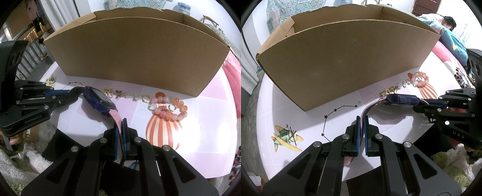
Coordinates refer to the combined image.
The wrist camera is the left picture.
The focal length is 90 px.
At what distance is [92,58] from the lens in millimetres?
128

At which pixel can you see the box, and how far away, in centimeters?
(135, 53), 9.9 centimeters

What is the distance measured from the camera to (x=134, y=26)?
0.223 feet

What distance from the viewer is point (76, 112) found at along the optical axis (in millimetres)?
150

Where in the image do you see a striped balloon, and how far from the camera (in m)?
[164,132], 0.112 m

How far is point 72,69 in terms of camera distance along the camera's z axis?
0.559 feet

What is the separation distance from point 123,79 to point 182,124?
4.81 inches

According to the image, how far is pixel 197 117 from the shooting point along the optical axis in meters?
0.109

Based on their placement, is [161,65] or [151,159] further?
[161,65]

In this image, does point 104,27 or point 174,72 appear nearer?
point 104,27

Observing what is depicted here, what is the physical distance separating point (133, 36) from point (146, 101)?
0.095 meters

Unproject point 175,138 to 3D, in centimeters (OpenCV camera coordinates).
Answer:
(7.9, 5.5, 10.4)

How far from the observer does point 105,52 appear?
0.112 m

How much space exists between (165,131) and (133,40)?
0.122 meters

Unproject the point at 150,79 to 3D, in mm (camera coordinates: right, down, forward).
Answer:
(48, -31, 134)

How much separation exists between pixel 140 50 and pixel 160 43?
0.026 metres

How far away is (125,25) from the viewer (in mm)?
70

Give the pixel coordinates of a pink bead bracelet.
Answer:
(170, 108)

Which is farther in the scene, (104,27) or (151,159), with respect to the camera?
(104,27)

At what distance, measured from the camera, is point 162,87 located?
0.141m
